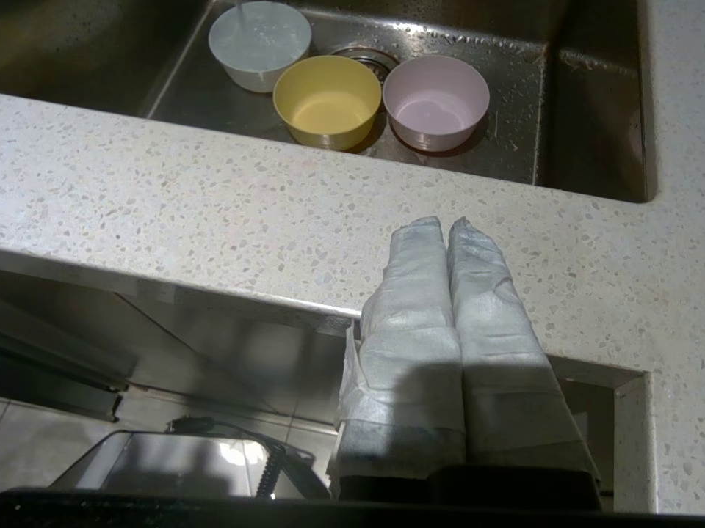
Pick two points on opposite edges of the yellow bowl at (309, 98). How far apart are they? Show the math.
Real size ~ 10.9 cm
Opposite edges: (273, 92), (377, 109)
Size in pixels = sqrt((377 - 273)**2 + (109 - 92)**2) = 105 px
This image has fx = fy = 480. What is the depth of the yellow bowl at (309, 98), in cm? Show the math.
Distance from the camera = focal length * real size / size in pixels = 480 * 10.9 / 105 = 49.8 cm
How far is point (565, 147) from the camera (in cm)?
44.5
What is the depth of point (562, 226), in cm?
23.5
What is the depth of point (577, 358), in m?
0.205
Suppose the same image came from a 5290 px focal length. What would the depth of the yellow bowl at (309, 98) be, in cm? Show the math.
Distance from the camera = focal length * real size / size in pixels = 5290 * 10.9 / 105 = 549.2 cm
